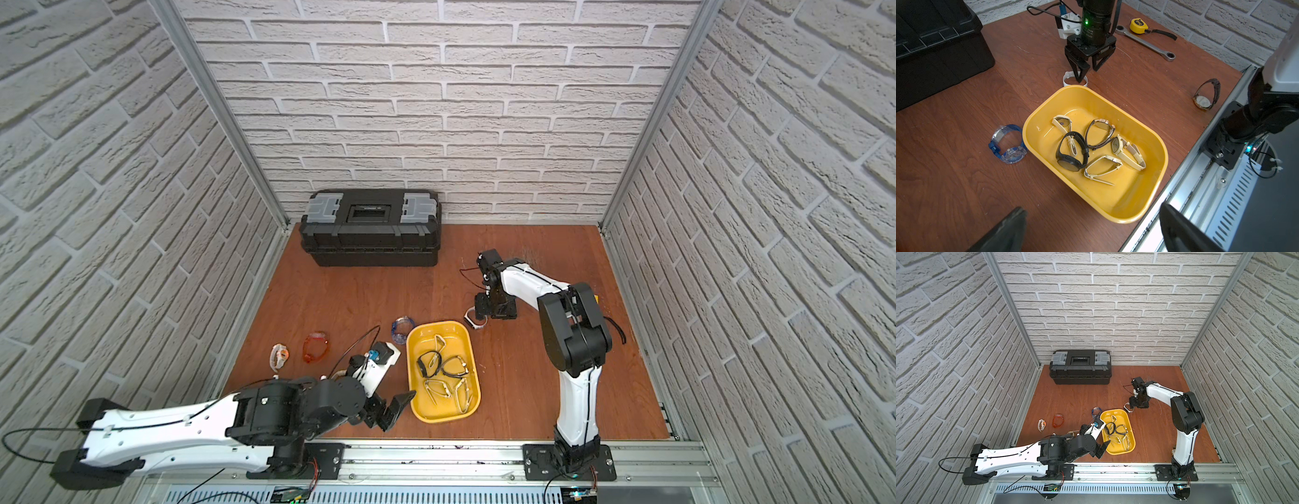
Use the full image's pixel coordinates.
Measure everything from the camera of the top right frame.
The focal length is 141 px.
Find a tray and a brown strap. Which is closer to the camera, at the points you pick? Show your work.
Tray: pixel (1125, 196), depth ≈ 26.5 cm
Brown strap: pixel (1101, 133), depth ≈ 32.0 cm
Compare the depths: 26.5 < 32.0
Closer: tray
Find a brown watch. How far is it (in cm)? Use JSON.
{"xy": [1207, 95], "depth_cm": 40.3}
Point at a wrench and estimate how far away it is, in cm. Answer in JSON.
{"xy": [1144, 41], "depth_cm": 48.8}
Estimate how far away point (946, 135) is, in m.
0.30
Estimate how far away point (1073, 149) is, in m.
0.29
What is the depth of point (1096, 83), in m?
0.40
